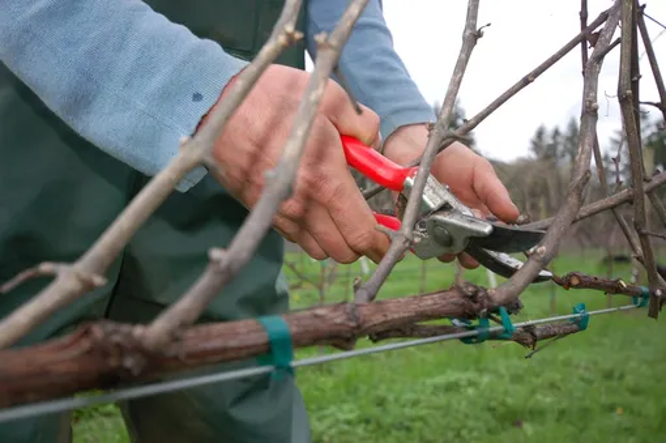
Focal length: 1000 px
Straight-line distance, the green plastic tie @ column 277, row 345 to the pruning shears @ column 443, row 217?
Somewhere around 24.5 cm.
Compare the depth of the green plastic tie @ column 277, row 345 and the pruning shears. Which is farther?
The farther one is the pruning shears.
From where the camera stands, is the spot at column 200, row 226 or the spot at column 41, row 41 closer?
The spot at column 41, row 41 sits closer.
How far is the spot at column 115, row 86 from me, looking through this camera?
66.1 cm from the camera.
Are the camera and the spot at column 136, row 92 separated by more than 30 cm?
yes
